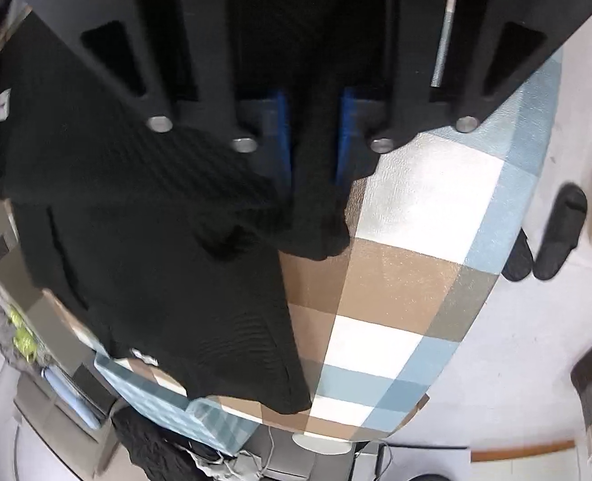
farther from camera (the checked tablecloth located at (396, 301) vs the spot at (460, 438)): spot at (460, 438)
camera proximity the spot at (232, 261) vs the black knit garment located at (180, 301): spot at (232, 261)
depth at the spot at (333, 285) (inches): 7.3
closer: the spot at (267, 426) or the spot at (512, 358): spot at (512, 358)
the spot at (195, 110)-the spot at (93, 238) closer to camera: spot at (195, 110)
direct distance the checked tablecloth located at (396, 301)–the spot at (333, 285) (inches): 1.8
